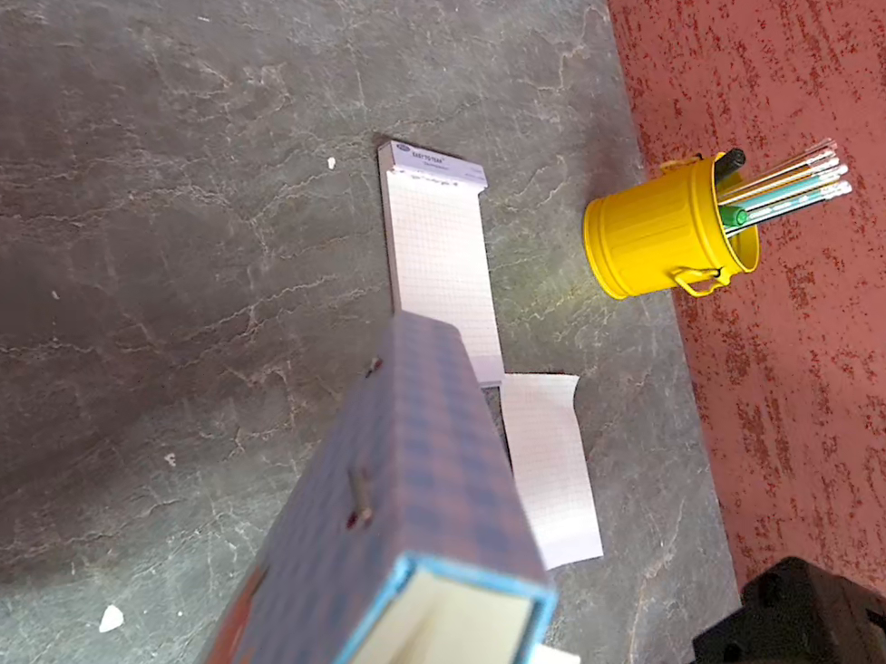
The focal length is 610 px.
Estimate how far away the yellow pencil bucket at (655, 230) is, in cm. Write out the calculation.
Physical span ~ 11.1 cm
Edge pixels: (595, 274), (719, 214)
Span in the image = sqrt((719 - 595)**2 + (274 - 214)**2) = 138 px
Depth = focal length * physical span / span in the image = 610 * 11.1 / 138 = 49.1 cm
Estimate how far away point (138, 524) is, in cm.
25.1
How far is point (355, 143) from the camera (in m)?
0.383
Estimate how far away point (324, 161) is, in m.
0.362
